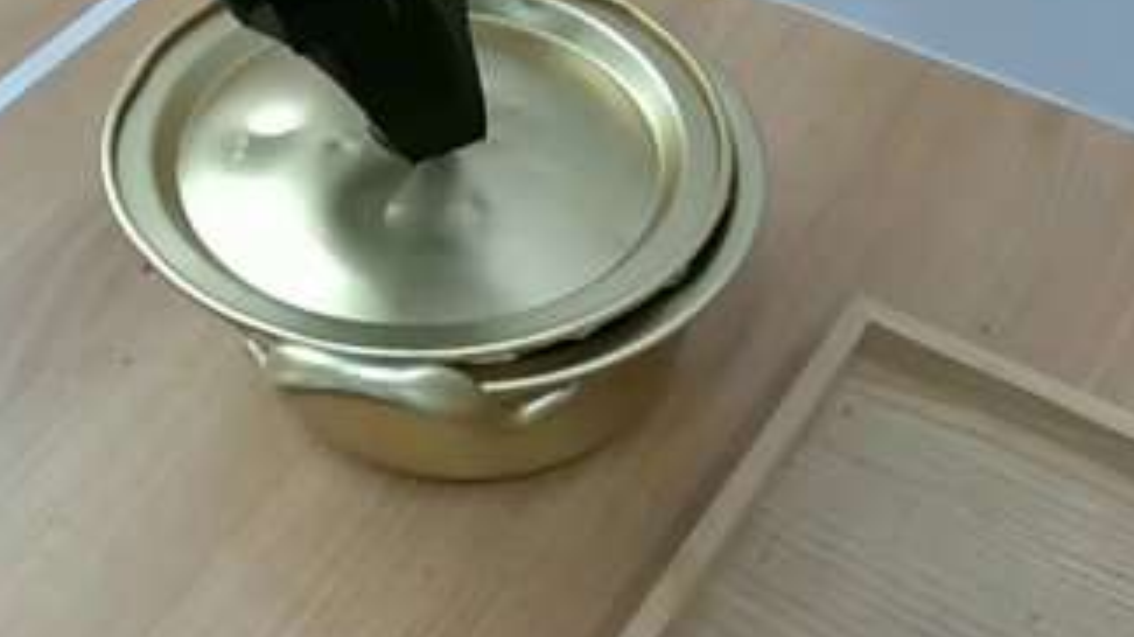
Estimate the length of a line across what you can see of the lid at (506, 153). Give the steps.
True span ≈ 16.6 cm
Endpoints: (127, 227), (718, 113)
Apparent span = √((718 - 127)² + (227 - 113)²) = 602 px
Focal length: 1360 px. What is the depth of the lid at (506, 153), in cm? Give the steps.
Distance = focal length × true span / apparent span = 1360 × 16.6 / 602 = 37.5 cm
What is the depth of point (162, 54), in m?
0.379
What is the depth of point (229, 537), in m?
0.392
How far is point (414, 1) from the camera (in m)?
0.303
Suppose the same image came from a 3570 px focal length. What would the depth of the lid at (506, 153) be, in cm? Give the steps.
Distance = focal length × true span / apparent span = 3570 × 16.6 / 602 = 98.4 cm
